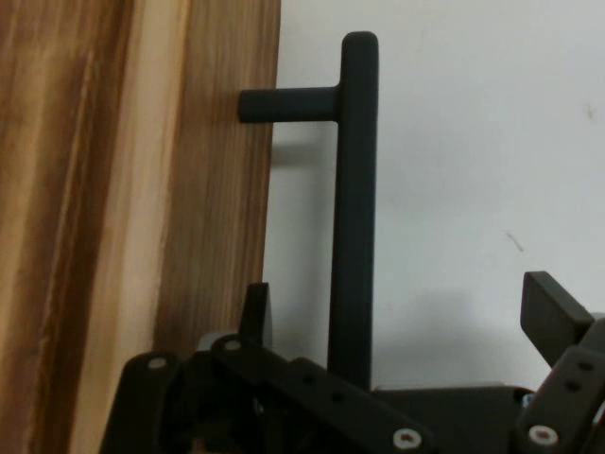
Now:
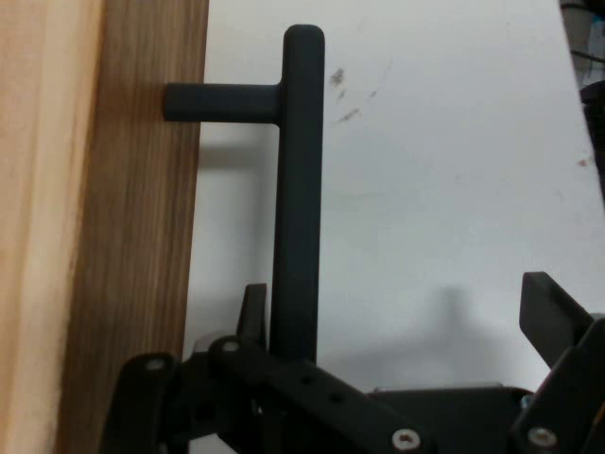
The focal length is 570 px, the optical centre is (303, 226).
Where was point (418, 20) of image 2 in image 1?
out of view
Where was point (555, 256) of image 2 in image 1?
out of view
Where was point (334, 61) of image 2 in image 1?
out of view
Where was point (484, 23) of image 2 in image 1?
out of view
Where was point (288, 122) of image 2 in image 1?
moved
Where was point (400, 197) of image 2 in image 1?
out of view
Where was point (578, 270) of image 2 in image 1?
out of view
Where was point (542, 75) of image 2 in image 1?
out of view
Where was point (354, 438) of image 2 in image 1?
on the gripper
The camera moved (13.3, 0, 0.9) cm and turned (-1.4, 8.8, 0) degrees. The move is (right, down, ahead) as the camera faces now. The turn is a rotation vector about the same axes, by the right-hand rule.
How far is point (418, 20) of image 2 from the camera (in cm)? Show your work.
Match in image 1: out of view, so can't triangulate
Depth ≈ 27.0 cm
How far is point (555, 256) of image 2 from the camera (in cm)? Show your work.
Match in image 1: out of view, so can't triangulate
Depth ≈ 24.1 cm
